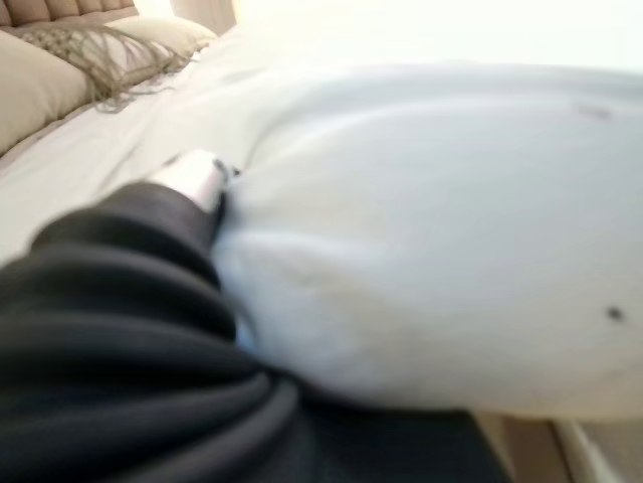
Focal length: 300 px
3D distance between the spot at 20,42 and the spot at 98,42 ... 16.5 cm
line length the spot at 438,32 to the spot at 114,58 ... 77.9 cm
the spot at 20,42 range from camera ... 65.3 cm
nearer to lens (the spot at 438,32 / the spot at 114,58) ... The spot at 438,32
